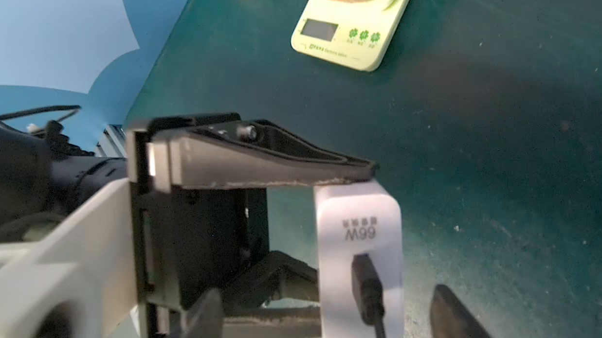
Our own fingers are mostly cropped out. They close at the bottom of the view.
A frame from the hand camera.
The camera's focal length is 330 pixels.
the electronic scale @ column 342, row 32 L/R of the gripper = Right.
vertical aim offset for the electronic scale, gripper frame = Up 1.1 centimetres.
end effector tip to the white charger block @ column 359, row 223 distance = 2.8 centimetres.
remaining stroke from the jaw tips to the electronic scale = 31.6 centimetres.
